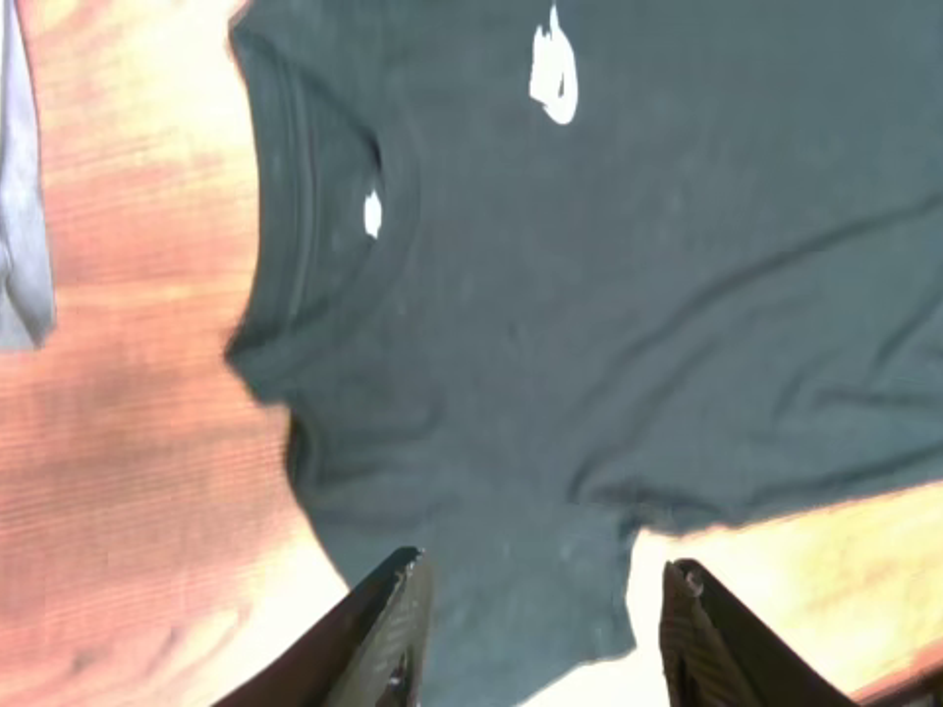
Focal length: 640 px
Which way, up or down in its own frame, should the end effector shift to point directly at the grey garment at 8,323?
down
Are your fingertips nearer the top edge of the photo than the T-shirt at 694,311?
no
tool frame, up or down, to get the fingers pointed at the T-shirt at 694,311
down
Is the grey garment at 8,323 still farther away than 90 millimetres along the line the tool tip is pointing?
yes
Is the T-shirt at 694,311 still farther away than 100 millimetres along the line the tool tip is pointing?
yes
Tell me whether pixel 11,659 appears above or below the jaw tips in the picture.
below
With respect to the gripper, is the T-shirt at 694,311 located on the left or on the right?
right
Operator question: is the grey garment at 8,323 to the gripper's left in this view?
yes
